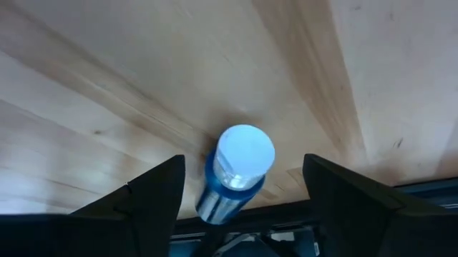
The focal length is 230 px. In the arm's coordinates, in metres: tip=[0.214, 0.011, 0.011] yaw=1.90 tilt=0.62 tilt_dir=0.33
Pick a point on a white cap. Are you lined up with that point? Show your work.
White cap: at (244, 150)
Going straight down, the gripper lands at: (250, 166)
Error right in the image: about -0.003 m
Error up in the image: about 0.003 m
Image right, in the arm's axes = (cos(yaw), sin(yaw)) = (cos(1.90), sin(1.90)) = (-0.323, 0.946)
Image up, in the arm's axes = (-sin(yaw), cos(yaw)) = (-0.946, -0.323)
Move = error right * image right + error up * image up = -0.003 * (-0.323, 0.946) + 0.003 * (-0.946, -0.323) = (-0.002, -0.004) m
New position = tip + move = (0.214, 0.011) + (-0.002, -0.004) = (0.212, 0.007) m
Distance to move = sqrt((-0.002)^2 + (-0.004)^2) = 0.004 m
Lined up (within 0.02 m)? 0.004 < 0.02, so yes
